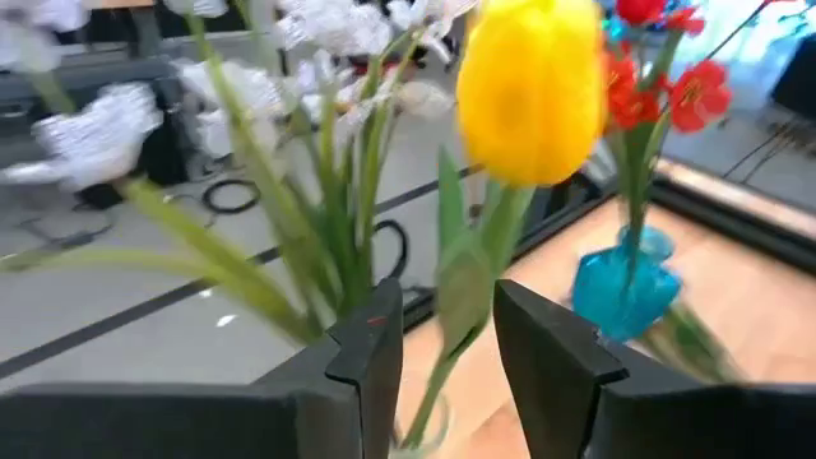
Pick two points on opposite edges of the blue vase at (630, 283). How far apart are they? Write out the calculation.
True size ≈ 8.1 cm
Edge pixels: (602, 251), (659, 316)
Apparent size = √((659 − 602)² + (316 − 251)²) = 86 px
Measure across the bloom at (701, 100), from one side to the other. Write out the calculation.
True size ≈ 2.8 cm
Edge pixels: (683, 75), (714, 117)
Apparent size = √((714 − 683)² + (117 − 75)²) = 52 px
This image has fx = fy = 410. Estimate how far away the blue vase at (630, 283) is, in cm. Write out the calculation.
Depth = focal length × true size / apparent size = 410 × 8.1 / 86 = 38.6 cm
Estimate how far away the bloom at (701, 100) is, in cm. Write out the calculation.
Depth = focal length × true size / apparent size = 410 × 2.8 / 52 = 22.1 cm
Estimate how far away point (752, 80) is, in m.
3.229
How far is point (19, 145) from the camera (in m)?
2.102
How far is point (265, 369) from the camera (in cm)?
137.9
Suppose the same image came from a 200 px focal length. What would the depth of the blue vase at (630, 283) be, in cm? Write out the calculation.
Depth = focal length × true size / apparent size = 200 × 8.1 / 86 = 18.8 cm
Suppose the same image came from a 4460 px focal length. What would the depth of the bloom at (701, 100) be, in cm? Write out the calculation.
Depth = focal length × true size / apparent size = 4460 × 2.8 / 52 = 240.2 cm
